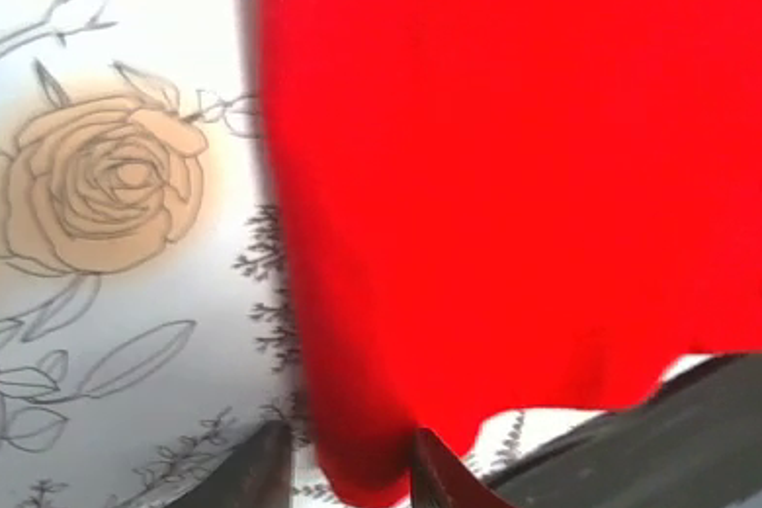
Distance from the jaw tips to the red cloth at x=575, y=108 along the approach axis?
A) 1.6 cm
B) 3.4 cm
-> B
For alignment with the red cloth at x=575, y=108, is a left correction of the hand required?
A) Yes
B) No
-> B
